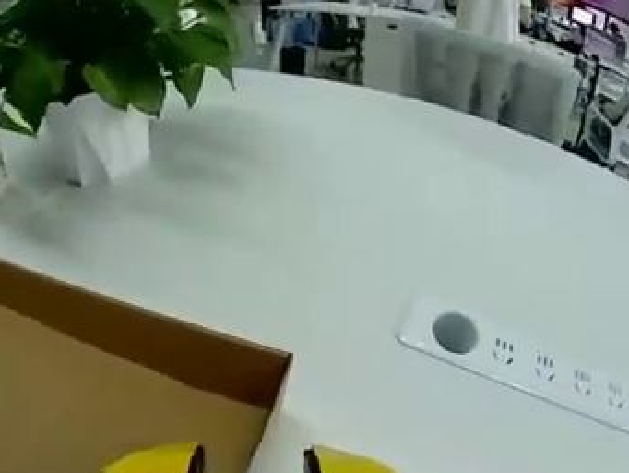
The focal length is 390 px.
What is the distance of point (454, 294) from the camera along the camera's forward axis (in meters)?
0.335

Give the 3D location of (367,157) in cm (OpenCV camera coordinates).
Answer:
(7.6, -10.9, 53.4)

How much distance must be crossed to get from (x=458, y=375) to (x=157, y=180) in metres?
0.402

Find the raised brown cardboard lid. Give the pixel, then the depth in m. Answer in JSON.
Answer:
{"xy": [39, 390], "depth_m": 0.176}

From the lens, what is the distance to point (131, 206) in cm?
41.2

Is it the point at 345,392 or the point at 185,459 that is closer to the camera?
the point at 185,459

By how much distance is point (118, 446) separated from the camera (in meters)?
0.158

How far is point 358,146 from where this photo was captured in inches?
22.08

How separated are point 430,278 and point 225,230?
8.08 inches

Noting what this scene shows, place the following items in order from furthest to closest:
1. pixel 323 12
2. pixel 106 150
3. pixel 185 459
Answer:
pixel 323 12 > pixel 106 150 > pixel 185 459

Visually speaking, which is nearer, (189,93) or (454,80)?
(189,93)

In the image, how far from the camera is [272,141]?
0.560 metres

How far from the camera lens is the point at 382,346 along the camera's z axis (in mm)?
286

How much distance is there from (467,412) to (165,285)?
0.266 m

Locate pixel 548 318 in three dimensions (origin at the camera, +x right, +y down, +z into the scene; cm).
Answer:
(22.6, 7.1, 31.7)

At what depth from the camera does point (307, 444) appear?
220 millimetres

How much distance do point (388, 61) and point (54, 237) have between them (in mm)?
2733

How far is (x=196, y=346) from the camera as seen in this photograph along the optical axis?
0.223 m
